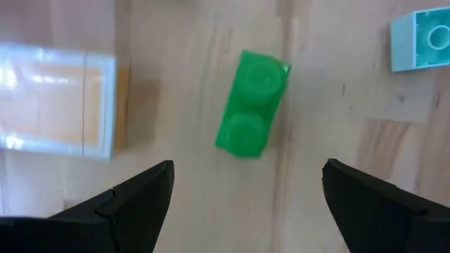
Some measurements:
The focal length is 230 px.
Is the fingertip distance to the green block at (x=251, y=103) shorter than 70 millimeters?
Yes.

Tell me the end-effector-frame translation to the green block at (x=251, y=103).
Right by 3 millimeters, up by 26 millimeters, forward by 25 millimeters.

